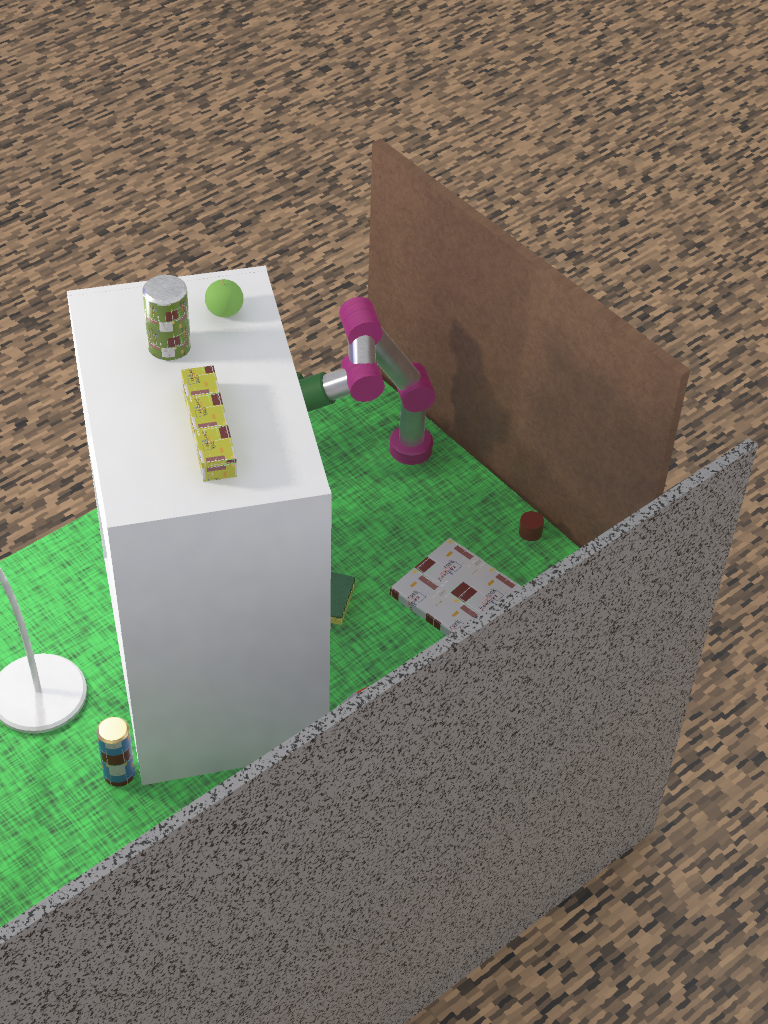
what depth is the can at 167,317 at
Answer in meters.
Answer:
Looks like 2.59 m.
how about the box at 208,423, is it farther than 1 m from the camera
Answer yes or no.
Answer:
Yes.
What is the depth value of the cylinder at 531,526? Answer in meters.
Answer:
Somewhere near 3.28 m.
